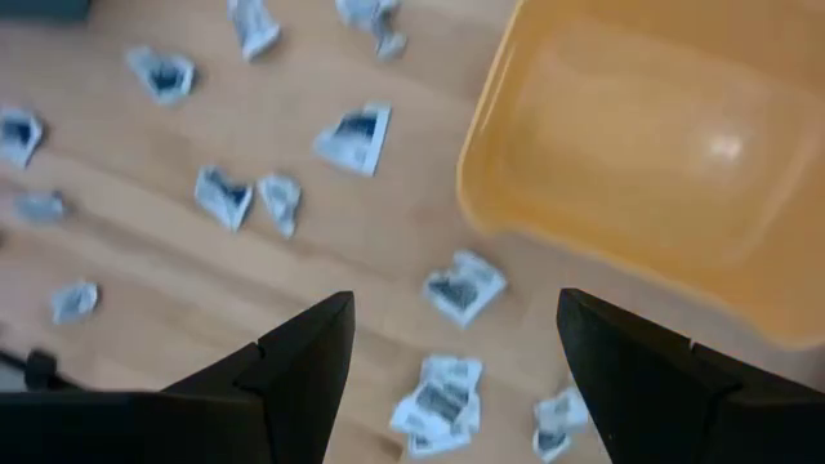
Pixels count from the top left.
From the jaws, how far left or right is the small white packet at (21, 128) (millimeters)? Use signs: + is left. Answer: +350
From the jaws, how far left or right is the yellow bin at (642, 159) (millimeters)? Positive means left. Answer: -134
Estimate the camera's range to the small white packet at (21, 128). Report lengths in millimeters. Answer: 354
Given the gripper's current pointing direction, how far ahead of the fingertips is the yellow bin (millimeters)? Answer: 168
